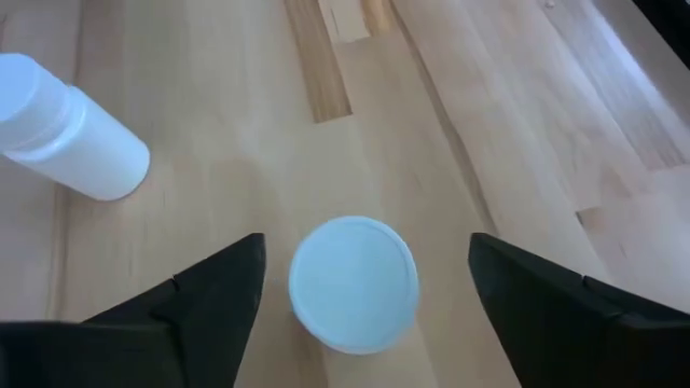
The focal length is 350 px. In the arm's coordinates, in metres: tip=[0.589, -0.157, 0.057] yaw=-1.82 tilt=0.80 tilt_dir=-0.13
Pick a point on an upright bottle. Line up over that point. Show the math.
Upright bottle: pixel (354, 282)
Where the gripper would land: (376, 253)
Gap right in the image ≈ -0.007 m
Gap up in the image ≈ -0.011 m
Image right, in the arm's axes = (cos(yaw), sin(yaw)) = (cos(-1.82), sin(-1.82)) = (-0.247, -0.969)
Image up, in the arm's axes = (-sin(yaw), cos(yaw)) = (0.969, -0.247)
Move = gap right × image right + gap up × image up = -0.007 × (-0.247, -0.969) + (-0.011) × (0.969, -0.247) = (-0.009, 0.009) m
Target = tip + move = (0.589, -0.157) + (-0.009, 0.009) = (0.580, -0.148) m
Distance to move = √((-0.009)² + 0.009²) = 0.013 m
Lined up to begin with (within 0.02 m)? 0.013 < 0.02, so yes
